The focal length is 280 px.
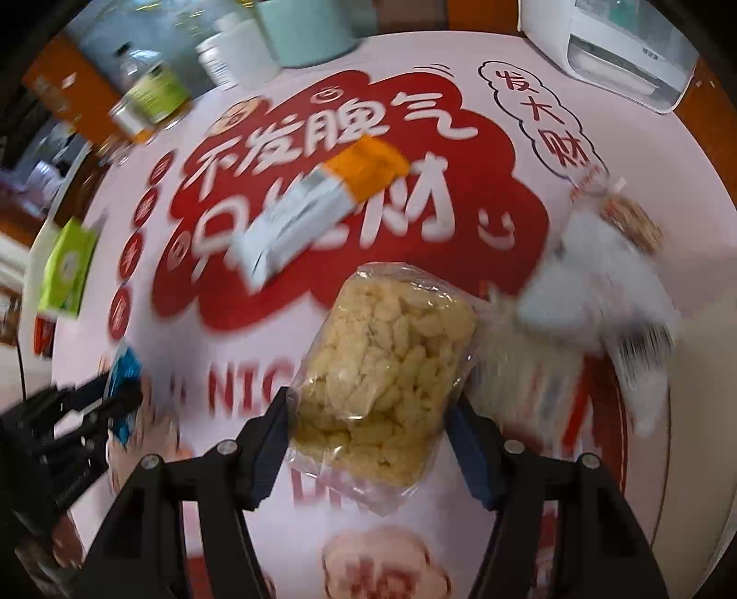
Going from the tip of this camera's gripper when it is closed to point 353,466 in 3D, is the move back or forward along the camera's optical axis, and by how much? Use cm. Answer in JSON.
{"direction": "back", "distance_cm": 4.0}

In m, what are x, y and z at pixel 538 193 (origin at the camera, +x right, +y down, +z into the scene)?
(0.117, -0.085, 0.155)

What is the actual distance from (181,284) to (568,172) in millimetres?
319

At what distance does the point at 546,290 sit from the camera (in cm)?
10.7

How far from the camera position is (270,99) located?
0.243 meters

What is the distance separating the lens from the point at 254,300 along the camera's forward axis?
173mm

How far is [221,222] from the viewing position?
0.198 meters

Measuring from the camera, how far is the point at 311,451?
0.093 metres

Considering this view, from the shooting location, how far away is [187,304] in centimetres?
18.5

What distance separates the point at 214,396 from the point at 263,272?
0.291 ft

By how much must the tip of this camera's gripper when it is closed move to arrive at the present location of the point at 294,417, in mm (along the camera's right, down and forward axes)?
(-28, 0, -33)

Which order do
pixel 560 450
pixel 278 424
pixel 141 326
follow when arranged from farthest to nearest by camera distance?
pixel 141 326, pixel 560 450, pixel 278 424

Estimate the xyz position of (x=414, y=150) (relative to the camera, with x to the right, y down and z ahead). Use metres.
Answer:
(0.034, -0.124, 0.181)

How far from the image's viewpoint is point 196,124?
0.269 metres

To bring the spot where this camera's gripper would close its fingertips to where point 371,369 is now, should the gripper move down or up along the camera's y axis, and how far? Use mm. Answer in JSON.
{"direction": "up", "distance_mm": 19}

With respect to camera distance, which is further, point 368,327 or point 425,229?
point 425,229

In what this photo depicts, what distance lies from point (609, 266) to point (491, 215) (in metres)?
0.086

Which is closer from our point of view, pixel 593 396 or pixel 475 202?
pixel 593 396

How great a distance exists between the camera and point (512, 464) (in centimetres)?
6.4

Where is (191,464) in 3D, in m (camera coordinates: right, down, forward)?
(-0.052, 0.044, 0.063)

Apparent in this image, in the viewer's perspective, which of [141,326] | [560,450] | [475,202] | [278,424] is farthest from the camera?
[141,326]

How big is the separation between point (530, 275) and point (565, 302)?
0.050m

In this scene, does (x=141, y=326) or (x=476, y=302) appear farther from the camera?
(x=141, y=326)

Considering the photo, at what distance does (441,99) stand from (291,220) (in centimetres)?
18.4

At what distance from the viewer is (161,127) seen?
0.958 feet

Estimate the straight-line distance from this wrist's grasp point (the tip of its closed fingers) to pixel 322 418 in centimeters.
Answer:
4.0

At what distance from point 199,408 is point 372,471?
139 millimetres
